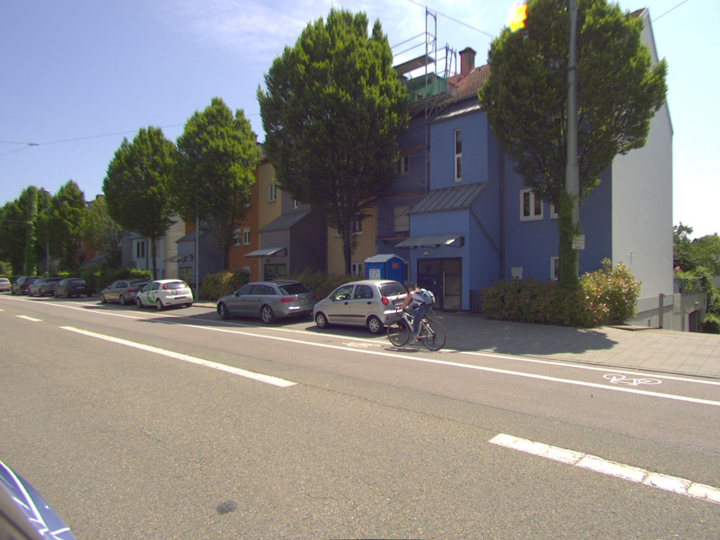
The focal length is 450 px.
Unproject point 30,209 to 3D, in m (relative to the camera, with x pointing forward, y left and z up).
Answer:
(53.99, 38.26, 6.78)

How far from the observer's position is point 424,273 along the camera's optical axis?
746 inches

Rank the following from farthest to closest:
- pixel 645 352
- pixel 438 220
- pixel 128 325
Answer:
pixel 438 220, pixel 128 325, pixel 645 352

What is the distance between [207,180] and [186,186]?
1.41m

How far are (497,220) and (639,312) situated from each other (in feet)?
20.2

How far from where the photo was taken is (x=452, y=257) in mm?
17290

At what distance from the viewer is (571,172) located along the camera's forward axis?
512 inches

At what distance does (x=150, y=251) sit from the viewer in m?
42.7

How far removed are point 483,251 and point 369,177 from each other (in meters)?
5.72

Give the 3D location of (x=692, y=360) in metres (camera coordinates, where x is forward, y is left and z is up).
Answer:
(8.36, -6.39, -1.70)

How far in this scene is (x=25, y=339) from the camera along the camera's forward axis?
11098mm

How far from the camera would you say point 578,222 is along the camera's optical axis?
13.0 meters

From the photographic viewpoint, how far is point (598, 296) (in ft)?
41.5

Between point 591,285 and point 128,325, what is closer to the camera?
point 591,285

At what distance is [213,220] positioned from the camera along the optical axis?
2770cm

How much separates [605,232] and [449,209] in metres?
5.63

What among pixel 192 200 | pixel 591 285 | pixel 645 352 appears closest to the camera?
pixel 645 352

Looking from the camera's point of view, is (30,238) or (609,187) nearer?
(609,187)

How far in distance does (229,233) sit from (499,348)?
22179 mm

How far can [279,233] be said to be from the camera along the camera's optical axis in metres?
25.4

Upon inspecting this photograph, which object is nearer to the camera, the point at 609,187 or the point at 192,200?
the point at 609,187

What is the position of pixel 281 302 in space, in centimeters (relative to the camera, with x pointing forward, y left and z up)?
(1570, 269, -110)

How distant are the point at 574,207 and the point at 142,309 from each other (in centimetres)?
2253
